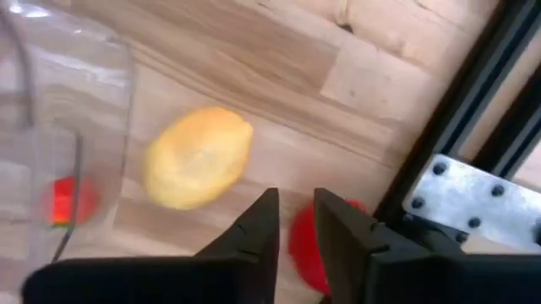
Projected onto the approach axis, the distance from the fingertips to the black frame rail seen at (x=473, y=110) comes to 9 centimetres.
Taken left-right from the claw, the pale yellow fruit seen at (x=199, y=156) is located 5 centimetres to the left.
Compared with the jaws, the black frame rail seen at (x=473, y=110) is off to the right.
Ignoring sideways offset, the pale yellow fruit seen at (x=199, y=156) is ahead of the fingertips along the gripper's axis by 5 centimetres.
